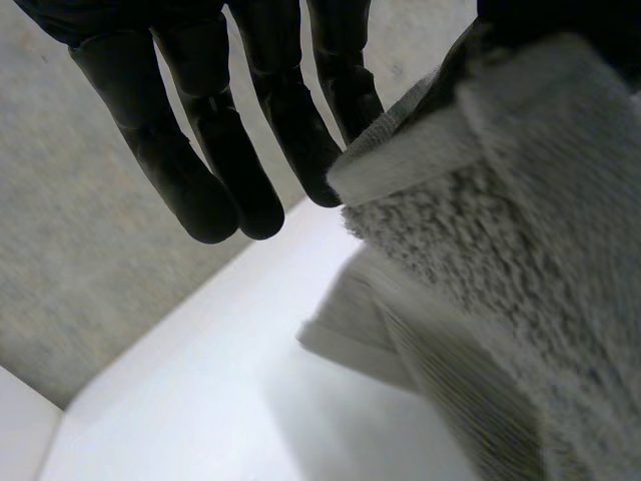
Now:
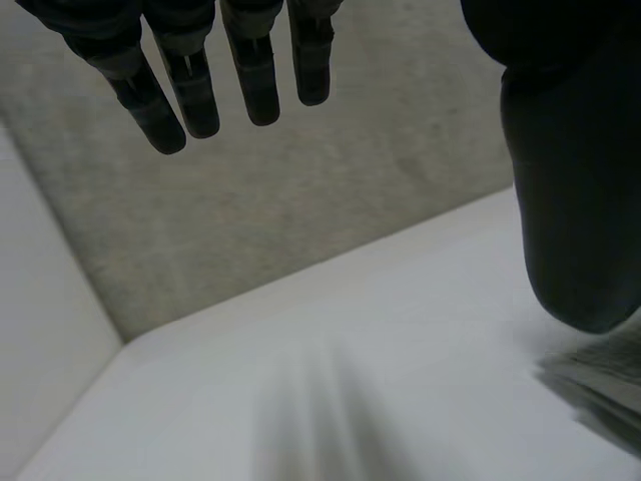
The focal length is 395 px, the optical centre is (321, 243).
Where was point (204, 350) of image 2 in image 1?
[170, 369]
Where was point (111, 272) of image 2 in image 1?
[15, 332]
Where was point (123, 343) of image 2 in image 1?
[62, 409]
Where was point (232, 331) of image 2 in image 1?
[194, 338]
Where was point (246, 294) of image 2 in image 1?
[190, 298]
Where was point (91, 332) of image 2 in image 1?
[15, 410]
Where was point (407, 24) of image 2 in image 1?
out of view
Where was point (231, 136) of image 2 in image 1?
[111, 129]
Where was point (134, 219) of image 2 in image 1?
[22, 261]
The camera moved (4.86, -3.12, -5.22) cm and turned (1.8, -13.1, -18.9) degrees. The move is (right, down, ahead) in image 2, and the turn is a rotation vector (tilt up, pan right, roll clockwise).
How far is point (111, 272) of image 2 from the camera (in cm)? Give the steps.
Match in image 1: (15, 332)
Lens distortion: small
Without the rotation = (15, 332) rotated by (-1.8, 13.1, 18.9) degrees = (126, 255)
Disparity in y = 255 - 272 = -17 px
Pixels from centre = 255 - 243 = 12 px
Depth = (focal length · move down - pixels from centre · move ahead) / disparity = (395 · (-3.12) - 12 · (-5.22)) / (-17) = (-1232.4 - (-62.64)) / (-17) = -1169.76 / (-17) = 68.8 cm
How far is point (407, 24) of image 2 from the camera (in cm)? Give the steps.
Match in image 1: out of view, so can't triangulate
Depth ≈ 65.3 cm
